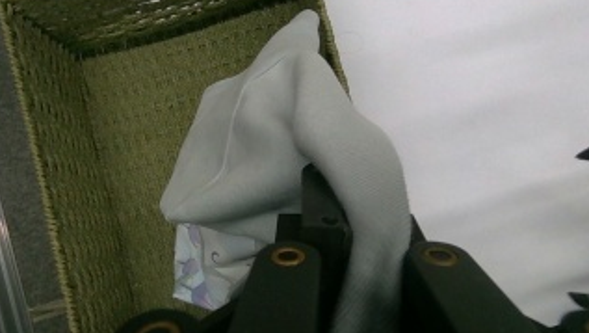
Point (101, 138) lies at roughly 42.9 cm from the camera.
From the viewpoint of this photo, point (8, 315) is 113.3 cm away.
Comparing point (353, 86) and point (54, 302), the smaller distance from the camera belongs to point (353, 86).
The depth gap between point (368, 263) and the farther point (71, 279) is 23.4 cm.
